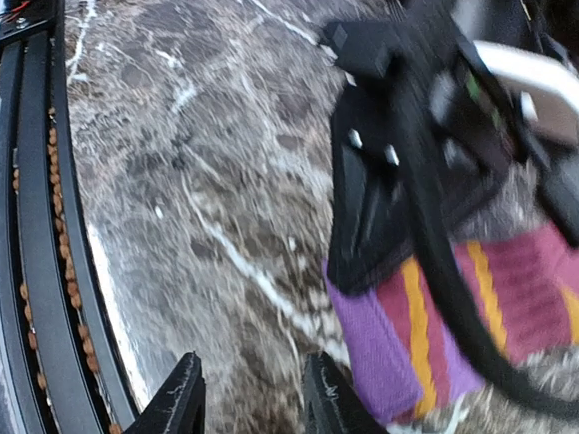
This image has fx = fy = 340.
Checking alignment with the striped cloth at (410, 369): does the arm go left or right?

Right for the striped cloth at (410, 369).

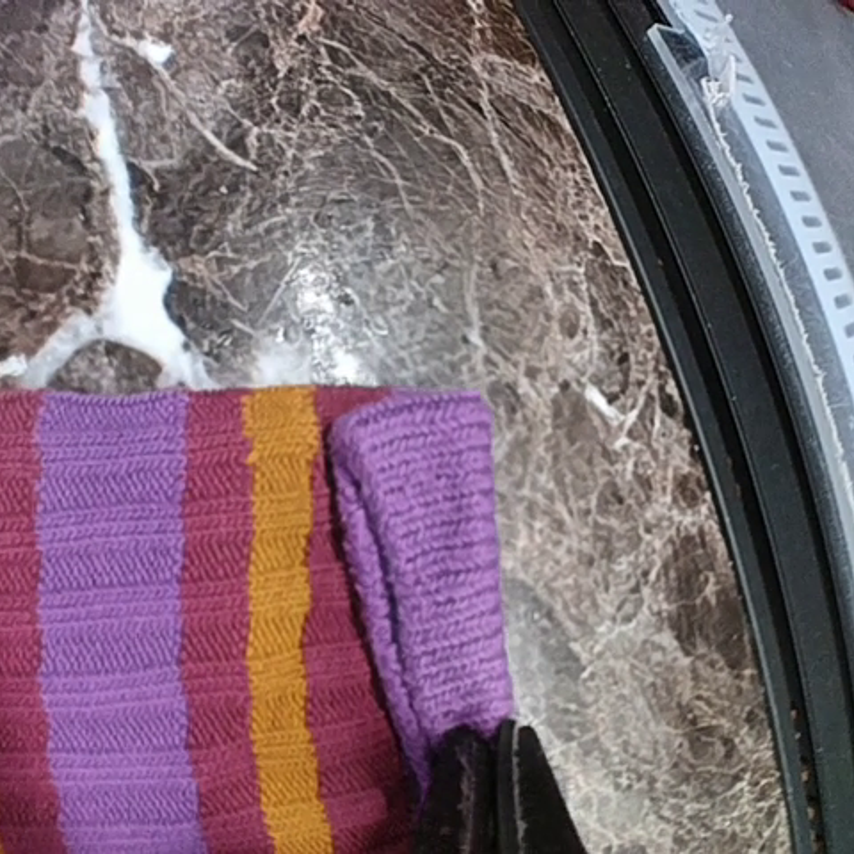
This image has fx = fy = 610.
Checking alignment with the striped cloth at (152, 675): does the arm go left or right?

Left for the striped cloth at (152, 675).

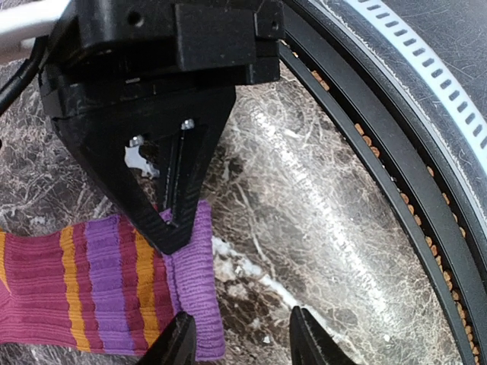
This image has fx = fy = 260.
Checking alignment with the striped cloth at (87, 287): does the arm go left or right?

Left for the striped cloth at (87, 287).

